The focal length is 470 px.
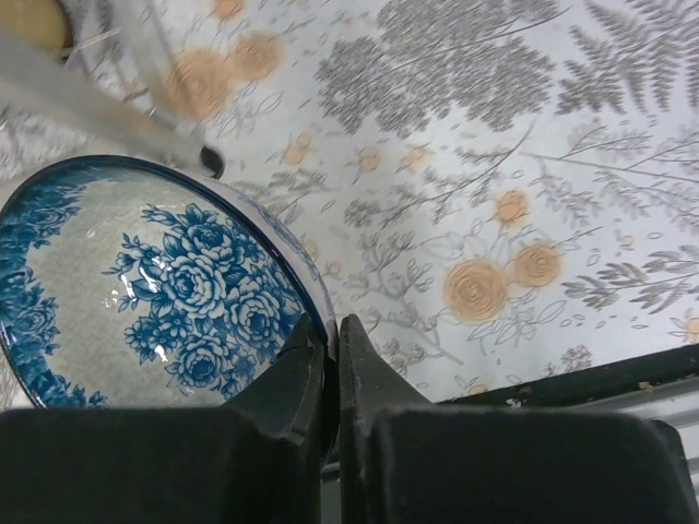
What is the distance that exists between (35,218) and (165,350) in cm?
6.4

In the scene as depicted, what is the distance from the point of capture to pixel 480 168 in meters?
0.296

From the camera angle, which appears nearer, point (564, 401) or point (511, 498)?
point (511, 498)

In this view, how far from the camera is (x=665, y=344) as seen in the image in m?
0.295

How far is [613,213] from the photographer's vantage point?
0.294 metres

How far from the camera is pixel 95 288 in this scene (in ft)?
0.540

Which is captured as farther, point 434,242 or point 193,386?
point 434,242

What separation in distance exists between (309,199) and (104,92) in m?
0.142

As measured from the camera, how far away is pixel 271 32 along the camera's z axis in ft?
0.978

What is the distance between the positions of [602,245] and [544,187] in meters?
0.050

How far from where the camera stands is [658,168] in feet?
0.959

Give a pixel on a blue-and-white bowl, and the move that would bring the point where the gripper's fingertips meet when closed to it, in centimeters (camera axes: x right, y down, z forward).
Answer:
[140, 284], offset (-7.1, -1.2, 1.9)

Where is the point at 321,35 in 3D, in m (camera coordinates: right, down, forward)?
(-0.018, -0.143, 0.297)

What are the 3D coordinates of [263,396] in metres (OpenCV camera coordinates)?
(-0.015, 0.024, 0.083)

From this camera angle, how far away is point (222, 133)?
30.1 cm

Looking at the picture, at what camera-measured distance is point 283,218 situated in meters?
0.301

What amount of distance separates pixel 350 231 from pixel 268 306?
0.139 metres

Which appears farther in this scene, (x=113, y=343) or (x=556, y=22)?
(x=556, y=22)
